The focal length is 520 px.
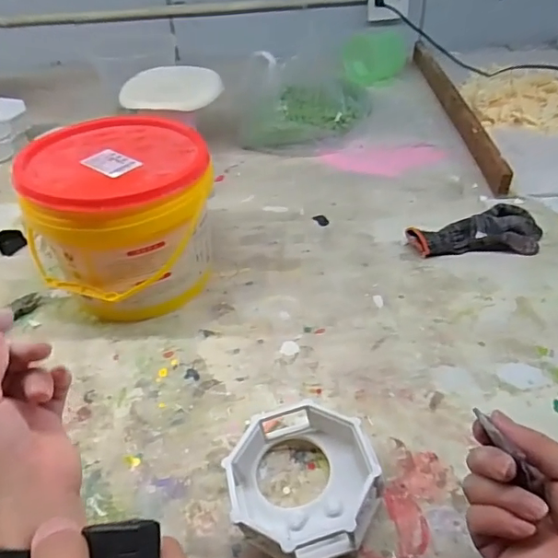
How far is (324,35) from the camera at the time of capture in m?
1.21

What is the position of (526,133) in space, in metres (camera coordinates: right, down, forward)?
(0.414, -0.245, 0.874)

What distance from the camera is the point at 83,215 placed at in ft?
1.61

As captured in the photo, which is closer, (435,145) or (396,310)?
(396,310)

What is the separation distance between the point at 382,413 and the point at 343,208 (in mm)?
354

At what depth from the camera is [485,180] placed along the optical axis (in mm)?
782

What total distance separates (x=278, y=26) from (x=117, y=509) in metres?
1.11

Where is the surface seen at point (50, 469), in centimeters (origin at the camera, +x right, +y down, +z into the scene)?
(-12.2, 10.1, 27.8)

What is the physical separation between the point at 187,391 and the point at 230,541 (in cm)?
15.5

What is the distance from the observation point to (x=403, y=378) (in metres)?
0.52

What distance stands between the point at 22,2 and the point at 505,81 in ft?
3.60

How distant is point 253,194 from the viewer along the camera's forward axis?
797mm

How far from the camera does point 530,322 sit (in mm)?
569

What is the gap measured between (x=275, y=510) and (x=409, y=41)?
1.10m

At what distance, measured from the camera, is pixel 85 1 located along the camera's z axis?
1.23 metres

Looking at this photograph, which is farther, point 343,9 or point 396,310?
point 343,9

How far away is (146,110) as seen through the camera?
2.737ft

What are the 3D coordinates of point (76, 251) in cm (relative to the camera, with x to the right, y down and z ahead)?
(-21.0, -2.8, 54.1)

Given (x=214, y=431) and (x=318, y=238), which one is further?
(x=318, y=238)

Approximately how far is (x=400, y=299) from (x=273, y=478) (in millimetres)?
266

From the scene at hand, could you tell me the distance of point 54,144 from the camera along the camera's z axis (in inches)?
23.59

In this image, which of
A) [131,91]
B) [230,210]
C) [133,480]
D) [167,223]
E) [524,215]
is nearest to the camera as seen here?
[133,480]

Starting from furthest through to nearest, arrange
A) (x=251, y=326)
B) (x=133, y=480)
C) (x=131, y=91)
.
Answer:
(x=131, y=91), (x=251, y=326), (x=133, y=480)
